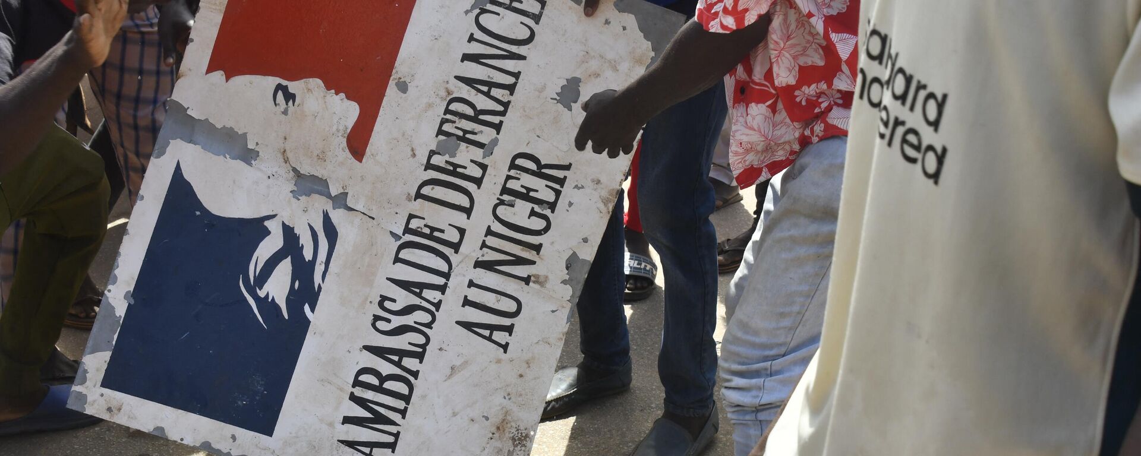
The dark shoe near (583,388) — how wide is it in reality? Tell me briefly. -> Somewhere near 0.09 meters.
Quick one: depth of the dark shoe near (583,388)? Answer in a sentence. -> That's 3.15 meters.
